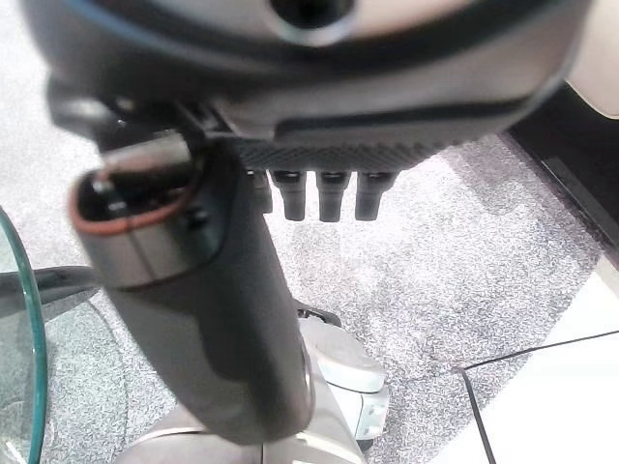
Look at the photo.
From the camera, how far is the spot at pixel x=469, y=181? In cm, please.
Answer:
64.7 cm
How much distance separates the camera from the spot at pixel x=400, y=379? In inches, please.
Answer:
23.2 in
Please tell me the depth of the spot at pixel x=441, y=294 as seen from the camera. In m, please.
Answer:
0.613 m
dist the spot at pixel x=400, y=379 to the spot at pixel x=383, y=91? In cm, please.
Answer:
64.2 cm
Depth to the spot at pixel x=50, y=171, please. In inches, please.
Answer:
26.1 in
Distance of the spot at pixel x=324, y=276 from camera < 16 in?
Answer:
no
